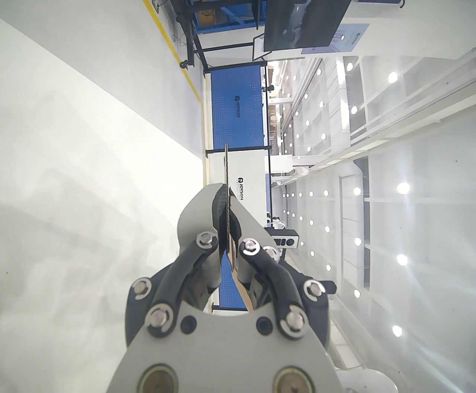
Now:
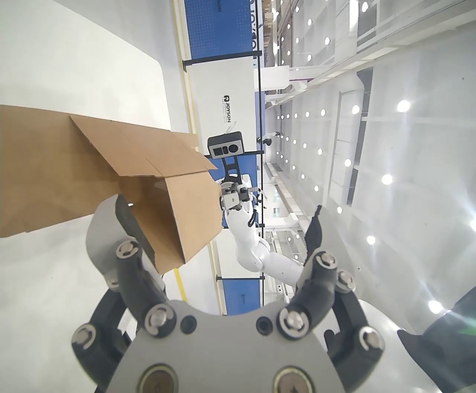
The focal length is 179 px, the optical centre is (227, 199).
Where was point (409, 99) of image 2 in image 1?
[408, 182]
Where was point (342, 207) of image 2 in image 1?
[359, 291]
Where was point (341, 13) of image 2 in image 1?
[334, 116]
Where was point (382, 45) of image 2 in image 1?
[373, 139]
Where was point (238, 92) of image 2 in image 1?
[250, 174]
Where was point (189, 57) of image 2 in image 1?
[211, 147]
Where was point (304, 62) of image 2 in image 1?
[304, 152]
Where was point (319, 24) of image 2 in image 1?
[316, 123]
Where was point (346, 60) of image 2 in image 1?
[342, 151]
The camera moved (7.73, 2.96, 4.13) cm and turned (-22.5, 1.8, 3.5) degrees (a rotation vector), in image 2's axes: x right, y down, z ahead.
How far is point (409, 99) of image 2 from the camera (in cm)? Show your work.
In image 1: (408, 182)
Lens distortion: too large to triangulate
Depth by eye ≈ 319.1 cm
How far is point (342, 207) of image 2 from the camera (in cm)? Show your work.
In image 1: (359, 291)
Lens distortion: too large to triangulate
Depth by eye ≈ 536.2 cm
